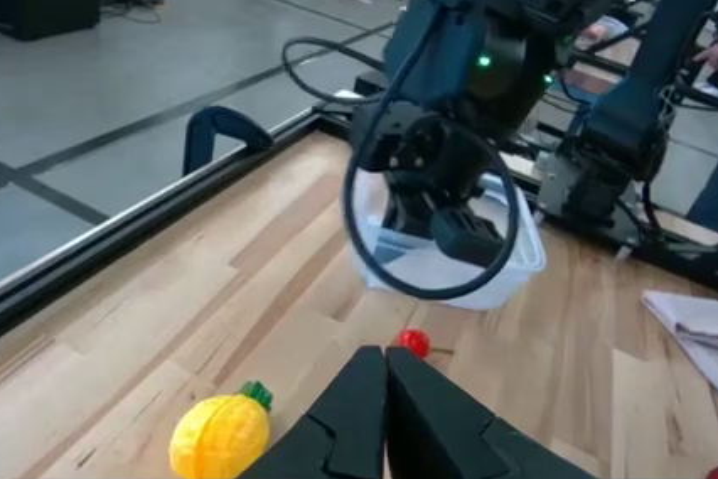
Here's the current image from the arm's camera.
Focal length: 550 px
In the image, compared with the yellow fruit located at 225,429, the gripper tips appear higher.
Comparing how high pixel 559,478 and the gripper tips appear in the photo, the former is lower.
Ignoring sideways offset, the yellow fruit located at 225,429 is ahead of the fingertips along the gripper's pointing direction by 5.9 in.
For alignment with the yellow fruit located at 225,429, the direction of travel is left.
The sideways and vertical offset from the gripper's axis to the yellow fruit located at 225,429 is 2.9 in to the left and 4.7 in down.
